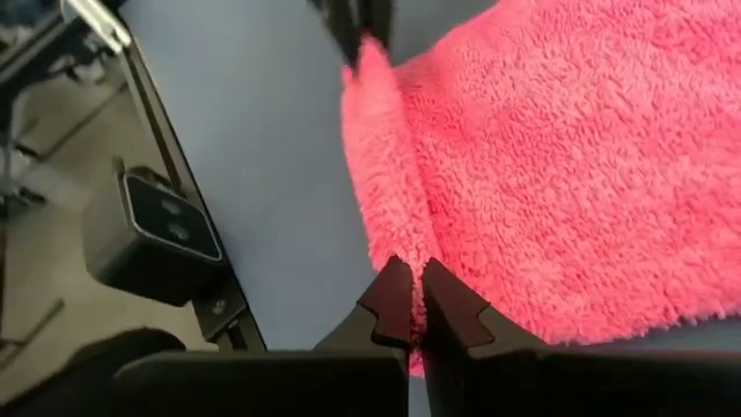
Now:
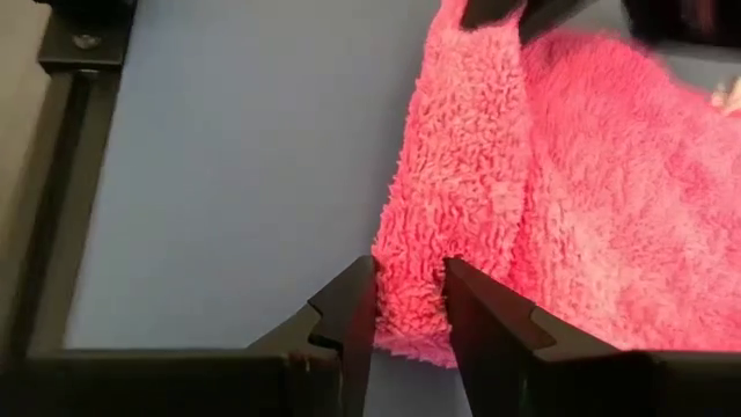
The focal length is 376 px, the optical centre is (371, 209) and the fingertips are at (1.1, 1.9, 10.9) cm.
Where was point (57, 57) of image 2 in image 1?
[213, 330]
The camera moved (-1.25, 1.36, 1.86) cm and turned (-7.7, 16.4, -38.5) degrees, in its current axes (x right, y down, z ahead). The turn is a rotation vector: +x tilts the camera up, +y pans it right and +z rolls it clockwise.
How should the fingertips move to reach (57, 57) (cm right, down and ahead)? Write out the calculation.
Match in image 1: (213, 330)
Lens distortion: small
Without the rotation = (213, 330) rotated by (7.7, -16.4, 38.5) degrees = (40, 113)
Shift in y = 113 - 57 = 56 px
Pixels from centre = 113 - 209 = -96 px
Depth = (focal length * move down - pixels from centre * move ahead) / shift = (376 * 1.36 - (-96) * 1.86) / 56 = (511.36 - (-178.56)) / 56 = 689.92 / 56 = 12.3 cm
Right of the camera = (x - centre x) * depth / focal length = (57 - 371) * 12.3 / 376 = -10.3 cm
Down from the camera = (y - centre y) * depth / focal length = (57 - 209) * 12.3 / 376 = -5.0 cm
From the fingertips = (right, down, depth) - fingertips = (-10.3, -5.0, 12.3) - (1.1, 1.9, 10.9) = (-11.4, -6.9, 1.4) cm
Between the fingers? no
